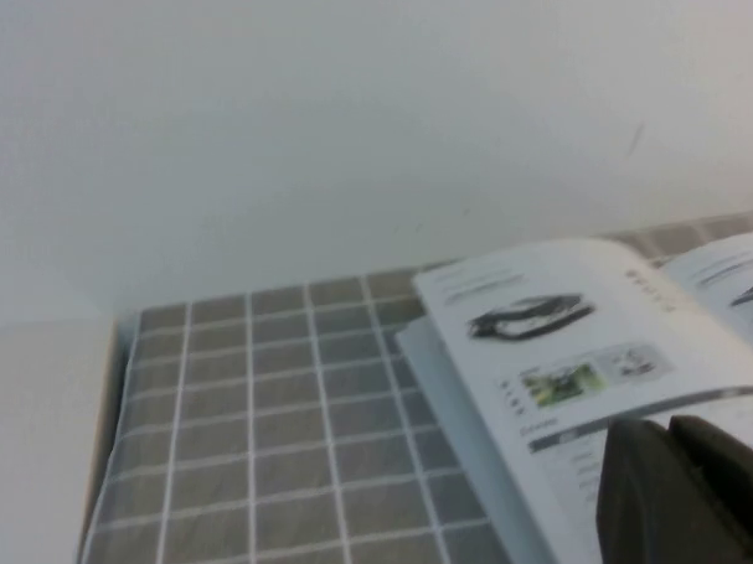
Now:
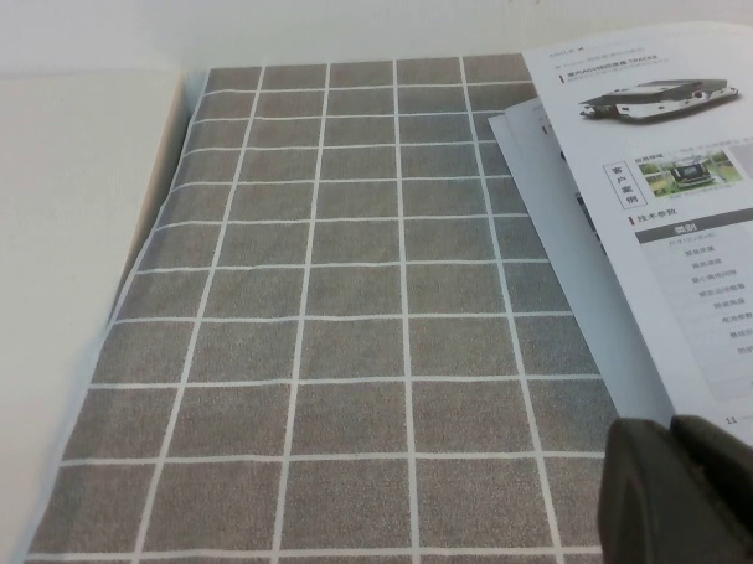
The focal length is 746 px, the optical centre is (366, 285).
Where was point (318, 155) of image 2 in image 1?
[249, 388]
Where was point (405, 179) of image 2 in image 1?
[329, 402]
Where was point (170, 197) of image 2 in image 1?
[117, 447]
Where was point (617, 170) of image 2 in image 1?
[505, 384]
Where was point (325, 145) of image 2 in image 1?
[255, 377]
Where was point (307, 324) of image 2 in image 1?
[258, 563]
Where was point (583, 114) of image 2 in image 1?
[470, 333]
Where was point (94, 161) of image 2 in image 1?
[41, 418]
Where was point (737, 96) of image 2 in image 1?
[592, 308]
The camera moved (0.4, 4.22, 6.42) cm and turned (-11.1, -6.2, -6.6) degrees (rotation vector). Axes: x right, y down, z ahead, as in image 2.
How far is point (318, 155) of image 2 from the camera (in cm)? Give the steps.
Match in image 1: (249, 388)
Lens distortion: small
Corrected for the turn = (249, 388) rotated by (11.1, 6.2, 6.6) degrees = (329, 233)
Shift in y = 233 - 155 = 78 px
Pixels from centre = 233 - 285 = -52 px
Depth = (focal length * move down - pixels from centre * move ahead) / shift = (746 * 4.22 - (-52) * 6.42) / 78 = (3148.12 - (-333.84)) / 78 = 3481.96 / 78 = 44.6 cm
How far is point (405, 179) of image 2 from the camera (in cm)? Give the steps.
Match in image 1: (329, 402)
Lens distortion: small
Corrected for the turn = (329, 402) rotated by (11.1, 6.2, 6.6) degrees = (405, 256)
Shift in y = 256 - 179 = 77 px
Pixels from centre = 256 - 285 = -29 px
Depth = (focal length * move down - pixels from centre * move ahead) / shift = (746 * 4.22 - (-29) * 6.42) / 77 = (3148.12 - (-186.18)) / 77 = 3334.3 / 77 = 43.3 cm
